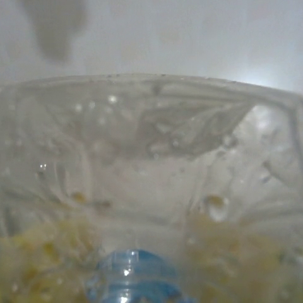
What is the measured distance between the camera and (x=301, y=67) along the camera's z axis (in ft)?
0.94

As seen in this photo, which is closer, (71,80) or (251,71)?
(251,71)

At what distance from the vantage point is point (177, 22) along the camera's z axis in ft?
0.89

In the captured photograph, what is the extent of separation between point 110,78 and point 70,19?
0.264 ft

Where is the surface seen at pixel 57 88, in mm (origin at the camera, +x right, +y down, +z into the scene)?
(-122, -82, 313)

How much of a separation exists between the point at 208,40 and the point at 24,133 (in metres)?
0.24

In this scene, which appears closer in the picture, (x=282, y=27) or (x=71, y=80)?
(x=282, y=27)

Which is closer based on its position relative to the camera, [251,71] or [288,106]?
[251,71]

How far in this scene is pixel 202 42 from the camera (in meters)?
0.28

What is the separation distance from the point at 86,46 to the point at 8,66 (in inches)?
4.40

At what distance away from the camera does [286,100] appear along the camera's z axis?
0.31 metres

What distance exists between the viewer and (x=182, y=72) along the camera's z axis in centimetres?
29.6

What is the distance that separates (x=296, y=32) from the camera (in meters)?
0.27

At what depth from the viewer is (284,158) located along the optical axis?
1.063 ft

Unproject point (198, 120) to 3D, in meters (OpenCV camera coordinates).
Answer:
(0.058, -0.038, 0.307)

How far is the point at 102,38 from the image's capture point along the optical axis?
0.28 meters
